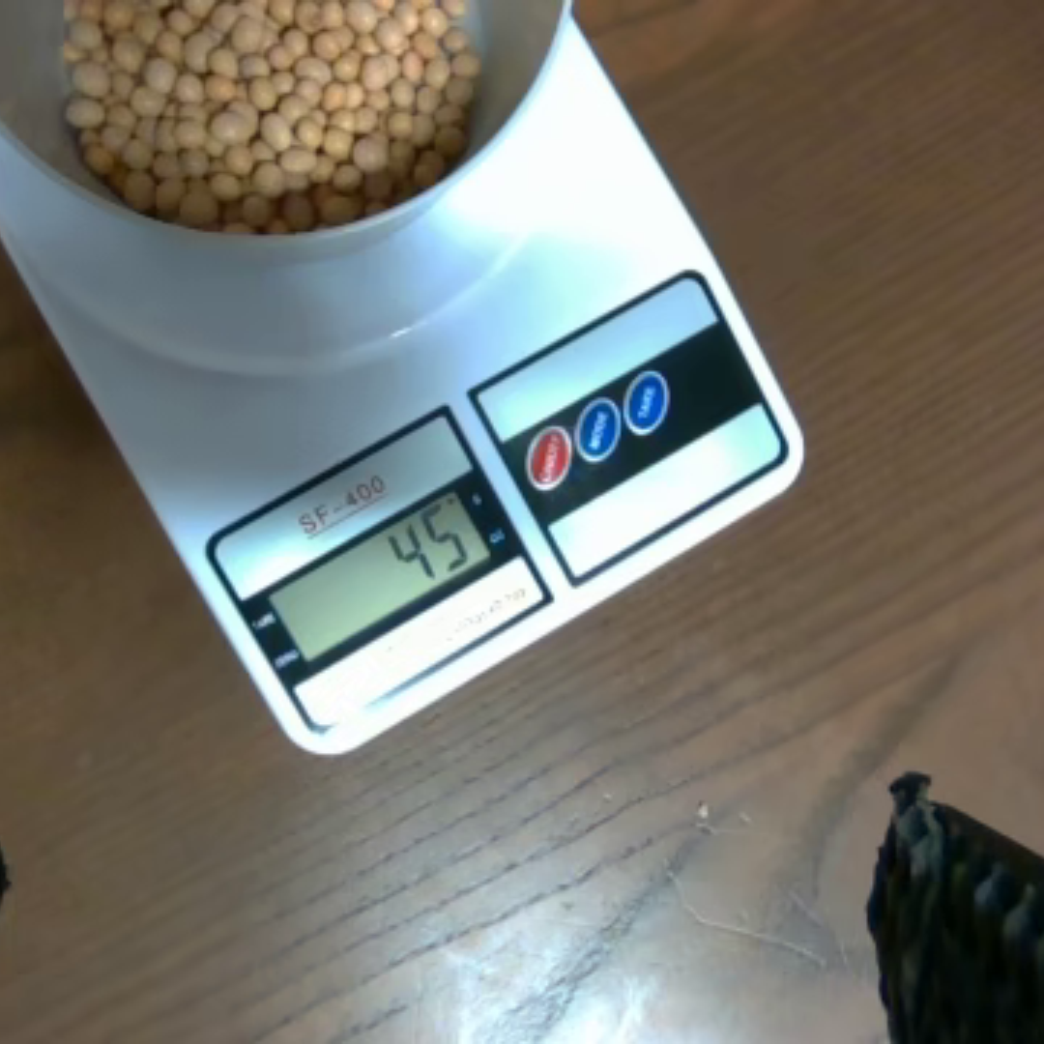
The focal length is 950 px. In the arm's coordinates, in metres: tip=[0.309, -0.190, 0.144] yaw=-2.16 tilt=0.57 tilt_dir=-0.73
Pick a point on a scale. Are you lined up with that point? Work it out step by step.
Scale: at (671, 236)
Spot straight below the gripper: (385, 723)
Error right in the picture ≈ 0.069 m
Error up in the picture ≈ 0.123 m
Picture right, in the arm's axes = (cos(yaw), sin(yaw)) = (cos(-2.16), sin(-2.16)) = (-0.556, -0.831)
Picture up, in the arm's axes = (-sin(yaw), cos(yaw)) = (0.831, -0.556)
Move = error right * picture right + error up * picture up = 0.069 * (-0.556, -0.831) + 0.123 * (0.831, -0.556) = (0.064, -0.126) m
Target = tip + move = (0.309, -0.190) + (0.064, -0.126) = (0.373, -0.316) m
Length of the move = sqrt(0.064^2 + (-0.126)^2) = 0.141 m
Lined up (within 0.02 m)? 0.141 >= 0.02, so no
